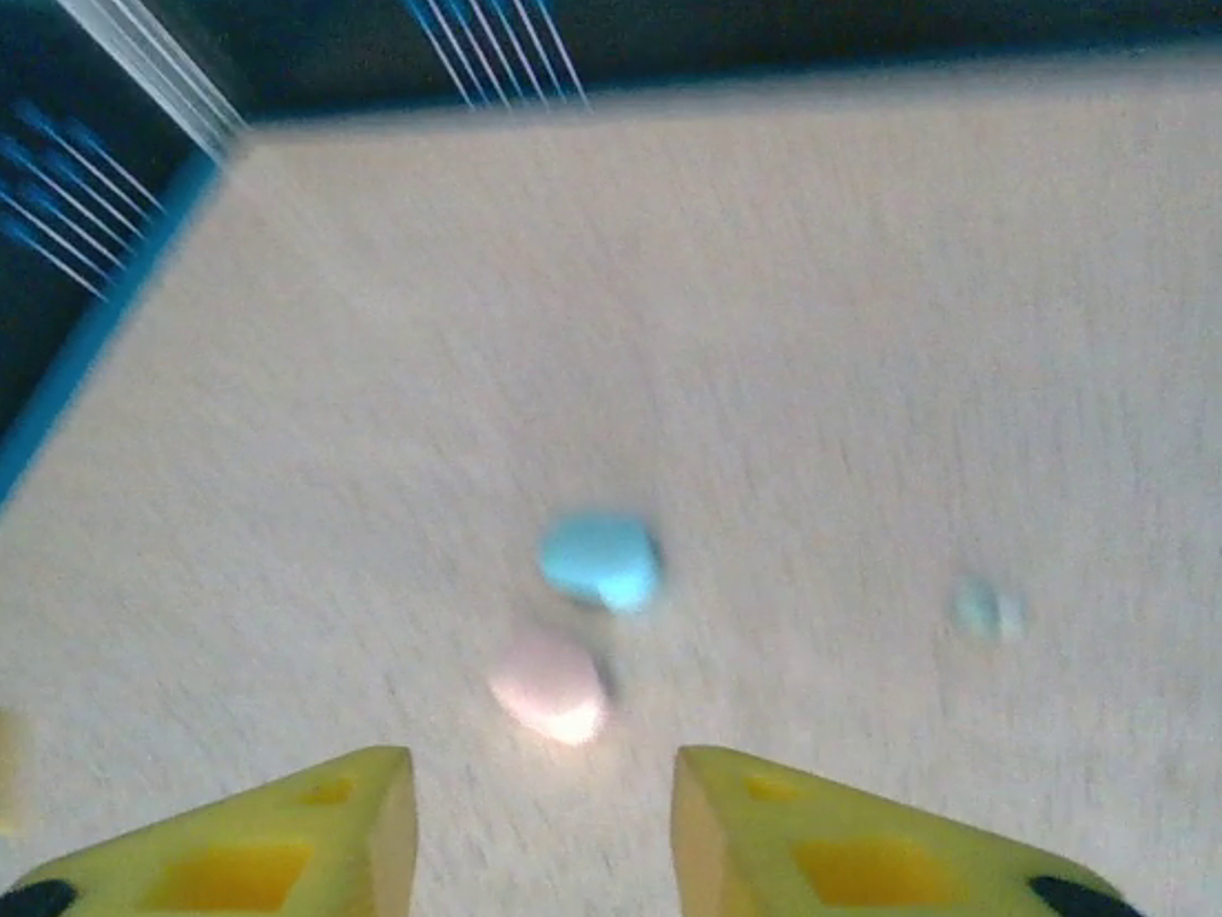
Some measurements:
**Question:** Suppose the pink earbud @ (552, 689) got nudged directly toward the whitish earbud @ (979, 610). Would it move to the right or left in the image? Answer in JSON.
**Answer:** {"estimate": "right"}

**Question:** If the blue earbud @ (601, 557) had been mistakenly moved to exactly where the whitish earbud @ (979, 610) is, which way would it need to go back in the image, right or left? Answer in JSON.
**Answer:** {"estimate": "left"}

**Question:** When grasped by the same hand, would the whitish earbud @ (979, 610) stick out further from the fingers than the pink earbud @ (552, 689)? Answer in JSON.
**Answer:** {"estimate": "no"}

